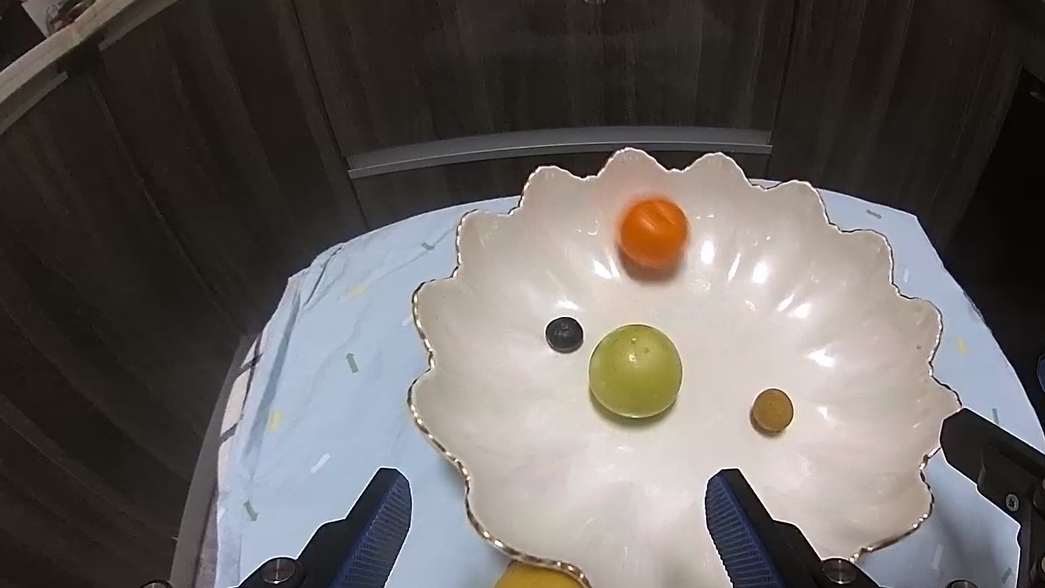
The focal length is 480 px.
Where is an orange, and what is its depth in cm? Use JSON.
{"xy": [654, 231], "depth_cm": 28.1}
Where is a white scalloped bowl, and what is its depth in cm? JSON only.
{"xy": [876, 444], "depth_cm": 21.0}
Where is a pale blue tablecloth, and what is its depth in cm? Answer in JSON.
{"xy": [314, 413], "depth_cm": 26.8}
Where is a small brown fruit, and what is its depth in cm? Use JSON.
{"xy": [773, 409], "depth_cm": 23.2}
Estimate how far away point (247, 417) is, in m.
0.260
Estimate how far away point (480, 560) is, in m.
0.216
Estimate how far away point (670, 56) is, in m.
0.481
